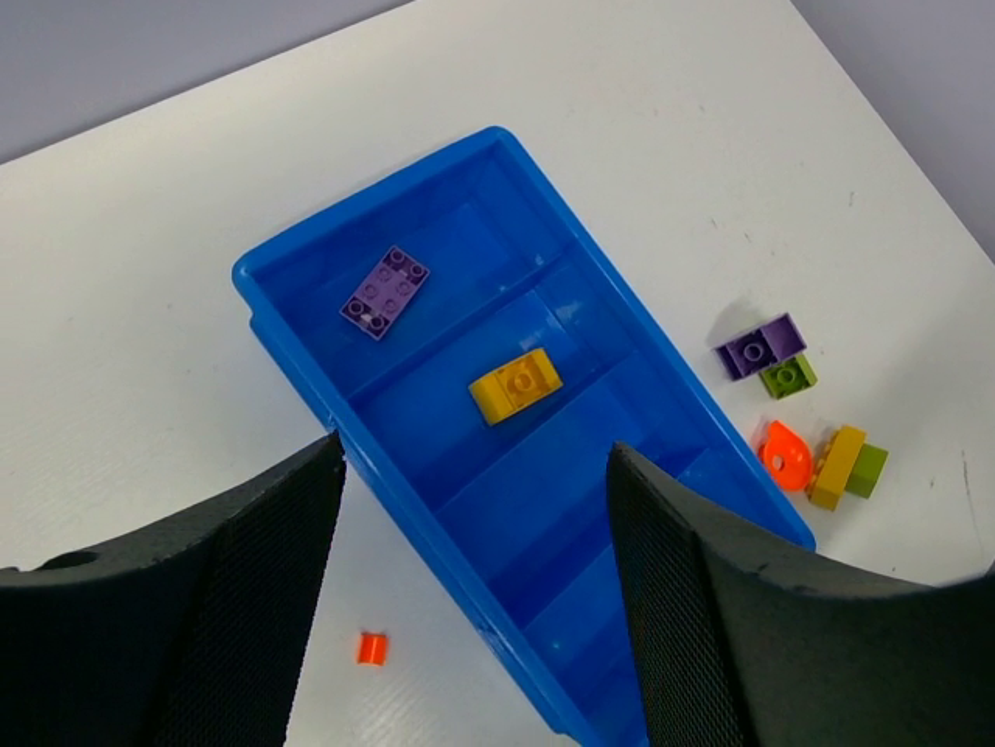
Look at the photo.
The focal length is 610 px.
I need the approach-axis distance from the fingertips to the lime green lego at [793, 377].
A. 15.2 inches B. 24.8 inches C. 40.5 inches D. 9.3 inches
D. 9.3 inches
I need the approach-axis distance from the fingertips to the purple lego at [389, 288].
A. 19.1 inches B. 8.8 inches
B. 8.8 inches
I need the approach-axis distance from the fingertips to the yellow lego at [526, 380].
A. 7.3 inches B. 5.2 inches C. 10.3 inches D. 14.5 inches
A. 7.3 inches
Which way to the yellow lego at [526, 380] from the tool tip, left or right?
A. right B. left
A. right
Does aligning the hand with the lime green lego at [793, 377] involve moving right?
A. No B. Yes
B. Yes
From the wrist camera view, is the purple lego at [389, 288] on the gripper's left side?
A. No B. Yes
B. Yes
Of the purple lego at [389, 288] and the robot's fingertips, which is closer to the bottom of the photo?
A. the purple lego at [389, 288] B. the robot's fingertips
B. the robot's fingertips
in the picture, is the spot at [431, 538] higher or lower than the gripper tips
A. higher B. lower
B. lower
